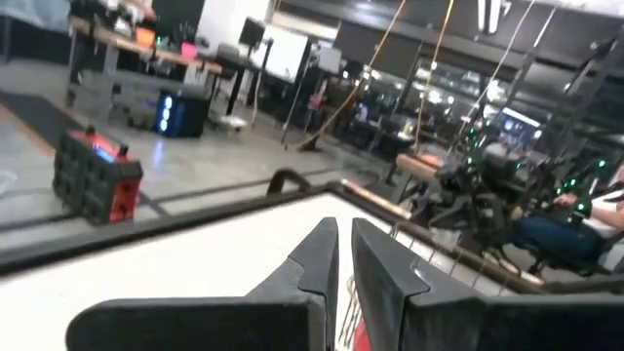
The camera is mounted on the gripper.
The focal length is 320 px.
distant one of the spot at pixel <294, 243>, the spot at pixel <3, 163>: spot at pixel <3, 163>
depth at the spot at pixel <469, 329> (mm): 38
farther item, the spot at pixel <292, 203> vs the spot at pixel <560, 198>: spot at pixel <560, 198>
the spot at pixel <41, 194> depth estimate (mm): 1764
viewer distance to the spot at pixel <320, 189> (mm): 810
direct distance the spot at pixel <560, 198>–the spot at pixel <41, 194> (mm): 3131
